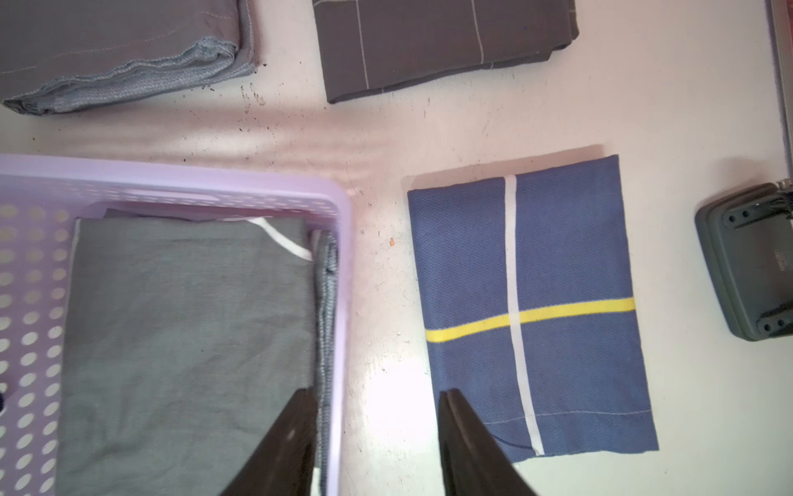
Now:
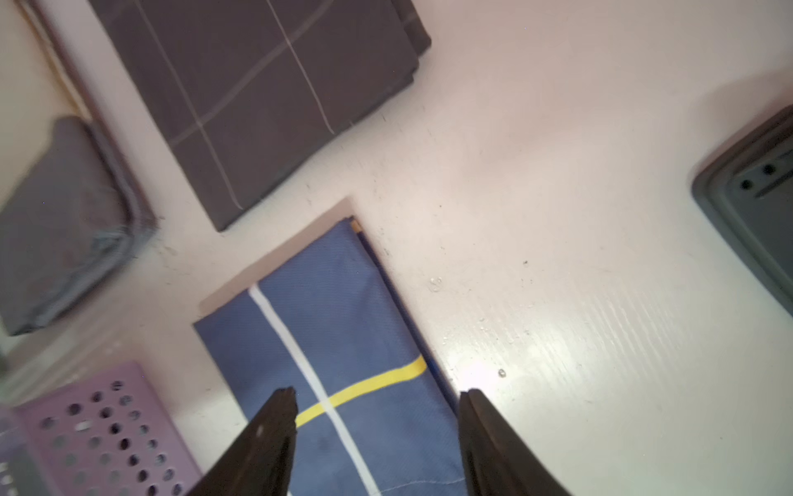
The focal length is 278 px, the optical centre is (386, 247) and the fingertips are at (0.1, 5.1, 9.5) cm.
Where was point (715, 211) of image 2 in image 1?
[707, 233]
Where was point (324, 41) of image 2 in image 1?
out of view
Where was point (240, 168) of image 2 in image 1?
[380, 53]
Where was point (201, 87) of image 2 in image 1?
out of view
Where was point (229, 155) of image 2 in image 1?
[373, 36]
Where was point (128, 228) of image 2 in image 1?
[237, 52]
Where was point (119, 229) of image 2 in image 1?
[232, 47]
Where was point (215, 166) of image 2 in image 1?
[354, 40]
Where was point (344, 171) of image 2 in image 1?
[464, 101]
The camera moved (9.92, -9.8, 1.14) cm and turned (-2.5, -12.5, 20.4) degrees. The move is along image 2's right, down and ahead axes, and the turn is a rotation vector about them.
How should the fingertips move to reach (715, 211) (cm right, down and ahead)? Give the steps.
In image 1: (707, 233)
Lens distortion: small
Corrected for the turn = (707, 233) rotated by (2.5, 12.5, -20.4) degrees = (864, 46)
Disparity in y = 46 - 211 = -165 px
Pixels from centre = 46 - 247 = -201 px
Depth = (focal length * move down - pixels from centre * move ahead) / disparity = (278 * (-9.8) - (-201) * 1.14) / (-165) = (-2724.4 - (-229.14)) / (-165) = -2495.26 / (-165) = 15.1 cm
Right of the camera ~ 18.0 cm
Down from the camera ~ -1.8 cm
From the fingertips = (right, down, depth) - fingertips = (18.0, -1.8, 15.1) - (0.1, 5.1, 9.5) = (17.9, -6.9, 5.6) cm
Between the fingers? no
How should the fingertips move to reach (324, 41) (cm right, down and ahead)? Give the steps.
In image 1: out of view, so can't triangulate
Estimated depth ~ 18.2 cm
Right of the camera ~ -4.1 cm
Down from the camera ~ -12.6 cm
From the fingertips = (right, down, depth) - fingertips = (-4.1, -12.6, 18.2) - (0.1, 5.1, 9.5) = (-4.2, -17.7, 8.7) cm
Between the fingers? no
